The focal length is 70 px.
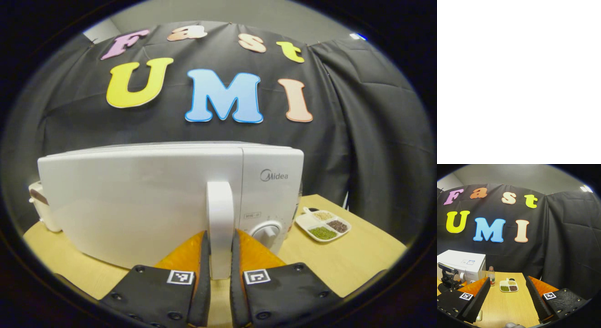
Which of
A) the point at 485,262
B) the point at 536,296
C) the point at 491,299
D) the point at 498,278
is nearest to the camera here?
the point at 536,296

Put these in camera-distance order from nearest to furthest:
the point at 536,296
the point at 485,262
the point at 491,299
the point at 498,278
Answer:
the point at 536,296
the point at 491,299
the point at 498,278
the point at 485,262

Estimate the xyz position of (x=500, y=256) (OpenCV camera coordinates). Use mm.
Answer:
(-207, 136, 812)

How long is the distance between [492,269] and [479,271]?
11.7 centimetres

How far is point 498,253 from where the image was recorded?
803 millimetres

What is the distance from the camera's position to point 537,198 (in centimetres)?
86.0

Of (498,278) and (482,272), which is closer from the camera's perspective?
(482,272)

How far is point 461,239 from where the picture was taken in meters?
0.638

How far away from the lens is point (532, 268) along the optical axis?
0.905 metres

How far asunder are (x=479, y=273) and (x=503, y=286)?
10.24 inches

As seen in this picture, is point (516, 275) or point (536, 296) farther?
point (516, 275)

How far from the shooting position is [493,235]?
0.758 meters

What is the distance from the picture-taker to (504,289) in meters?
0.485

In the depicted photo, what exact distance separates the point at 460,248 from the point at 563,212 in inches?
53.01

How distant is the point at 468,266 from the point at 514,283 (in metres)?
0.432

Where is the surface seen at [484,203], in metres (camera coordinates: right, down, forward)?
(-0.380, -0.586, 0.655)

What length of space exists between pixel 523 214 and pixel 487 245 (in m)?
0.601

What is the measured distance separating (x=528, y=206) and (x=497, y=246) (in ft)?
2.326

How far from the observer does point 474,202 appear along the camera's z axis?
0.606 m

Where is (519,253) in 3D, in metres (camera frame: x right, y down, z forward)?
(0.011, 0.106, 0.864)

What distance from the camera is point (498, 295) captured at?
41.3cm

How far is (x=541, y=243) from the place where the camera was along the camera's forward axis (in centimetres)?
90.4

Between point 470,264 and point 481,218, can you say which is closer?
point 470,264
